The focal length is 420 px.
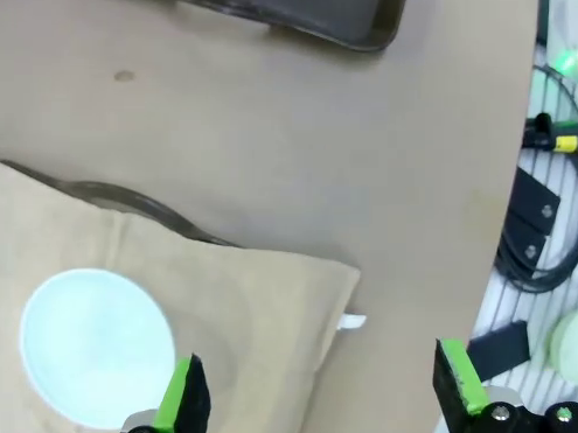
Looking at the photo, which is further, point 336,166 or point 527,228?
point 527,228

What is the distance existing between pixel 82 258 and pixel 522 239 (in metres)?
0.506

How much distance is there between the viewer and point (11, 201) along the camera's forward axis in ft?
0.937

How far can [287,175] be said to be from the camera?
33.4 centimetres

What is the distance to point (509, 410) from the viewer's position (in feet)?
0.289

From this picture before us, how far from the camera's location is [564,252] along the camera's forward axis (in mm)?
523

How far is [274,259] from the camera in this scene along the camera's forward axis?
11.82 inches

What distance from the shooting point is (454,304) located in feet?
1.137

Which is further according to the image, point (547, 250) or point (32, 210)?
point (547, 250)

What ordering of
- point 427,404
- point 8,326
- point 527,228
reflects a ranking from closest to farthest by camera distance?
point 8,326 → point 427,404 → point 527,228

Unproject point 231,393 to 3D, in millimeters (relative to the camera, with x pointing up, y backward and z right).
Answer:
(-136, -304, -44)

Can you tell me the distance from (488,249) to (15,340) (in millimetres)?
417

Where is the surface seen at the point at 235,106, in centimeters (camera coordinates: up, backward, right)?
(8.8, -33.2, -4.3)

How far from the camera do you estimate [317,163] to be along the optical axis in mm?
337

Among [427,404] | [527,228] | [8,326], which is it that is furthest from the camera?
[527,228]

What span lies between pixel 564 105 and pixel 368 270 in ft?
1.518

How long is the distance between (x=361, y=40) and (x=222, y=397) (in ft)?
1.029

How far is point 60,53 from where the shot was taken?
0.314 metres

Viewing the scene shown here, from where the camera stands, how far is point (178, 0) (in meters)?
0.329

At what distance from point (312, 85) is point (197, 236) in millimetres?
154

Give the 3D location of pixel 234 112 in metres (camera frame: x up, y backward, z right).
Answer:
(0.083, -0.331, -0.044)

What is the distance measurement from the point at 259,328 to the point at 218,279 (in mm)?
47
